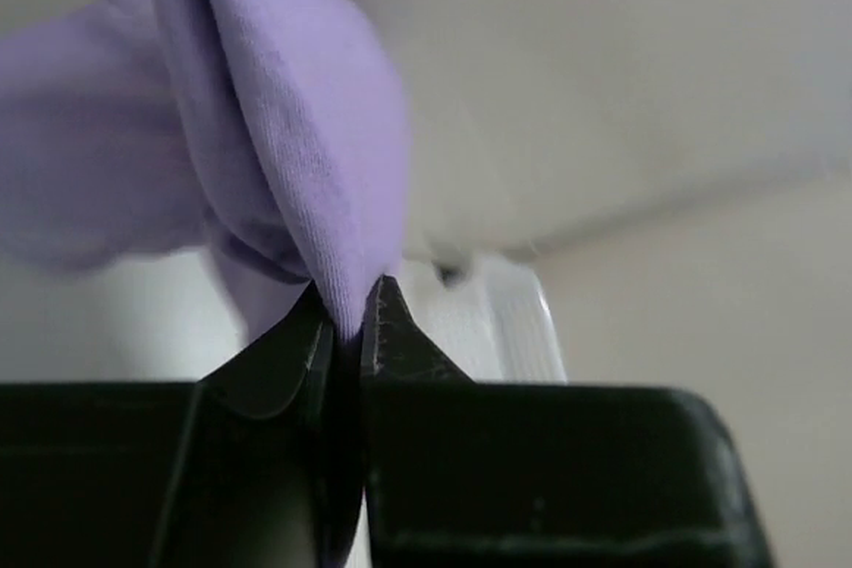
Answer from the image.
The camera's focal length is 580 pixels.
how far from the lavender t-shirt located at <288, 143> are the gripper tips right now 0.049 metres
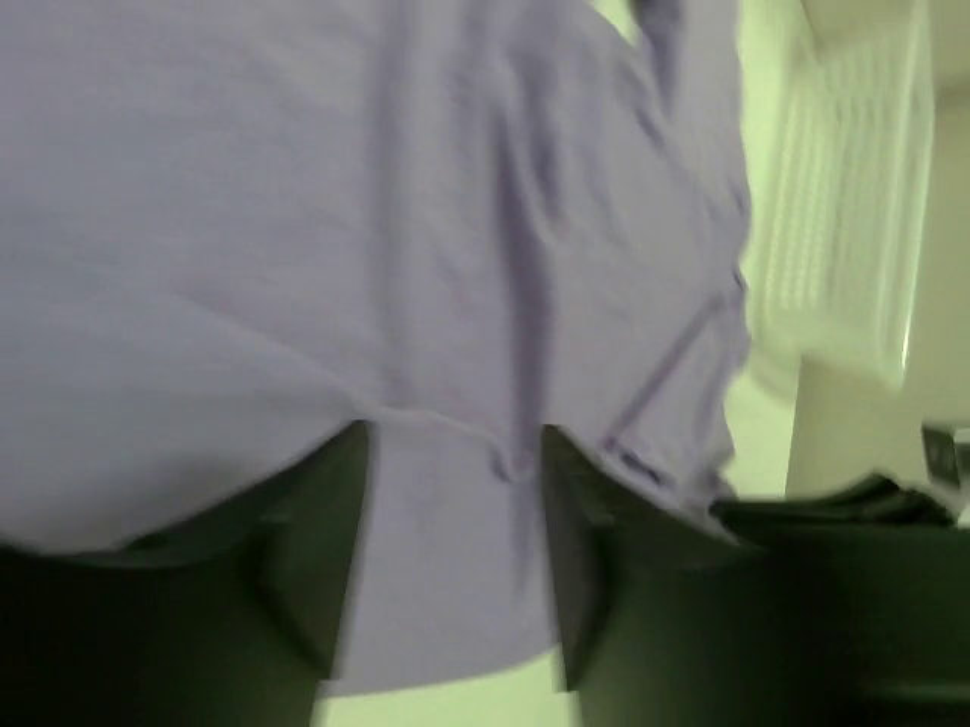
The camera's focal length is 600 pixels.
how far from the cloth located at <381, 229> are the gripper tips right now 0.103 metres
